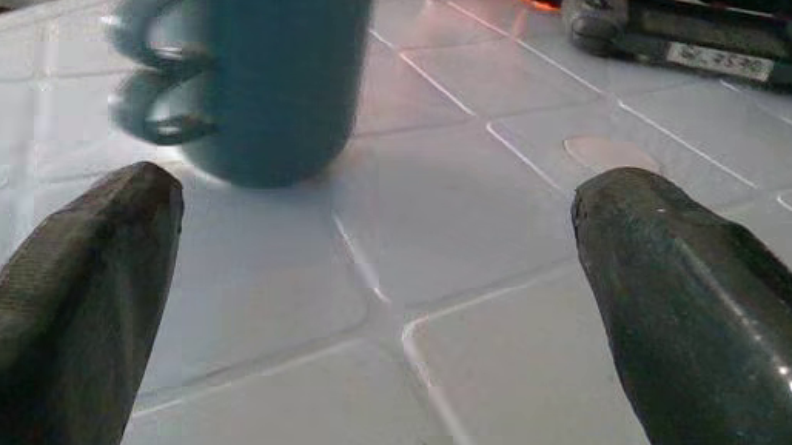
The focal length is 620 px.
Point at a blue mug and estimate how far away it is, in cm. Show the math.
Location: (256, 46)
Edge pixels: (107, 26), (363, 65)
Size in the image = √((363 - 107)² + (65 - 26)²) = 259 px
Real size ≈ 8.4 cm
Depth = focal length · real size / size in the image = 620 · 8.4 / 259 = 20.1 cm
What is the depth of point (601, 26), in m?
0.417
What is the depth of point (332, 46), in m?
0.200
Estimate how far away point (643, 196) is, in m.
0.086
